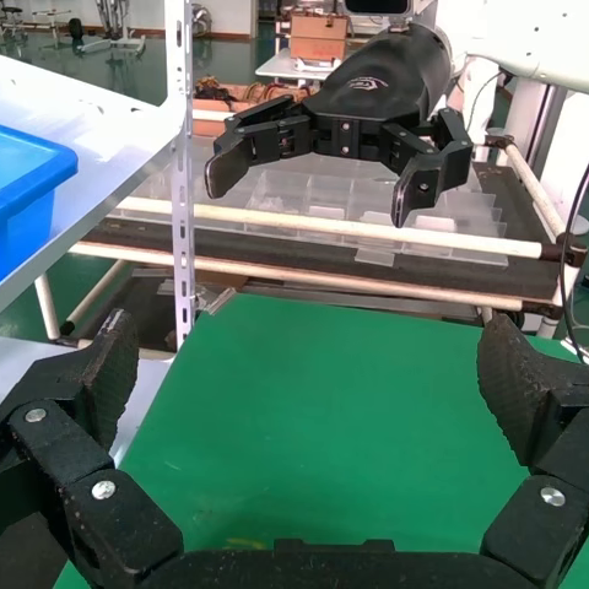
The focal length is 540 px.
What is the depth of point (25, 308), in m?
1.973
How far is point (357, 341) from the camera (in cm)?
78.8
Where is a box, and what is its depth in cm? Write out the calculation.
Pixel: (318, 31)
Edge pixels: (291, 36), (345, 39)
Size in pixels = √((345 − 291)² + (39 − 36)²) = 54 px
Actual size ≈ 30.0 cm
Depth = focal length × actual size ÷ size in pixels = 540 × 30.0 ÷ 54 = 300.0 cm
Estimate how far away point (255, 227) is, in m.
1.111
